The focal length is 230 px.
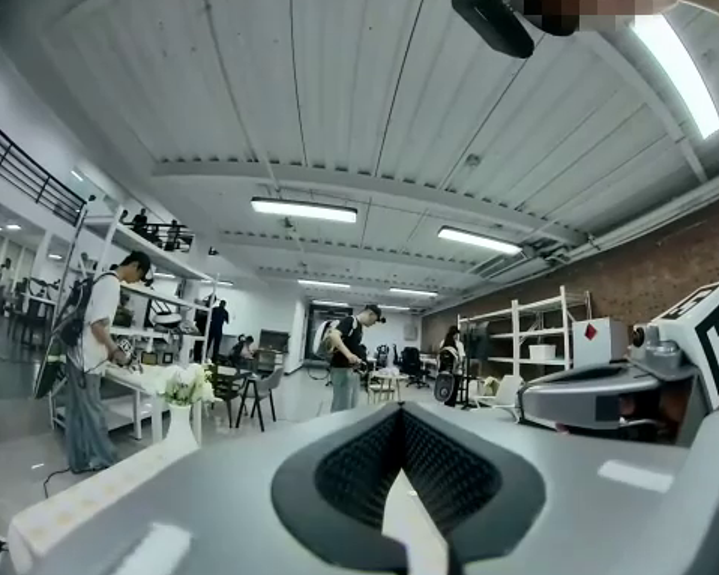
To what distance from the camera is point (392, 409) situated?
0.096 metres

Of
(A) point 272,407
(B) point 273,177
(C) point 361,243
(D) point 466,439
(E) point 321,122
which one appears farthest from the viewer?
(C) point 361,243

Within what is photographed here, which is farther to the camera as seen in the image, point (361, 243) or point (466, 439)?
point (361, 243)

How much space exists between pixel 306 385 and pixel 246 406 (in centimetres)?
229.2

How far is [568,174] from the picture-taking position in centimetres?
160.9

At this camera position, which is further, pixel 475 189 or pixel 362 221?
pixel 362 221

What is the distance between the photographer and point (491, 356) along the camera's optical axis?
378.3 centimetres

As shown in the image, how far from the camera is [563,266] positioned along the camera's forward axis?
280.5 centimetres

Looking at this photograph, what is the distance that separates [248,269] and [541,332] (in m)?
5.948

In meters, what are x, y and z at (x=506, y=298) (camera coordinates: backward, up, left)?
(-4.172, -0.220, -3.125)

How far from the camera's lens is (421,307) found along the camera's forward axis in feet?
17.518

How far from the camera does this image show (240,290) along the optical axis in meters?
5.404

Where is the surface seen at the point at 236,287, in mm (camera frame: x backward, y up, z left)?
(-5388, 6, 3056)

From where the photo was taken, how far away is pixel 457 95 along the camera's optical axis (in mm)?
1275

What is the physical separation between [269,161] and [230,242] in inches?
87.70

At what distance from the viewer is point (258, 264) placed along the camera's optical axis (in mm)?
5311

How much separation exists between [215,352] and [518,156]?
20.200 feet

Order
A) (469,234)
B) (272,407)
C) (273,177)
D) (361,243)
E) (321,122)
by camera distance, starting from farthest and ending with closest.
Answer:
(361,243)
(272,407)
(469,234)
(273,177)
(321,122)

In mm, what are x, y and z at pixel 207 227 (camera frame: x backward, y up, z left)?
(-3493, 1002, 2579)

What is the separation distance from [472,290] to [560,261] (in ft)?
7.564

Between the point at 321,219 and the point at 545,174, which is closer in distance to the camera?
the point at 545,174

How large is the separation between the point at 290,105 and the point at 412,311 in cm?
483.1

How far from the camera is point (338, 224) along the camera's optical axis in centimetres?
343.1
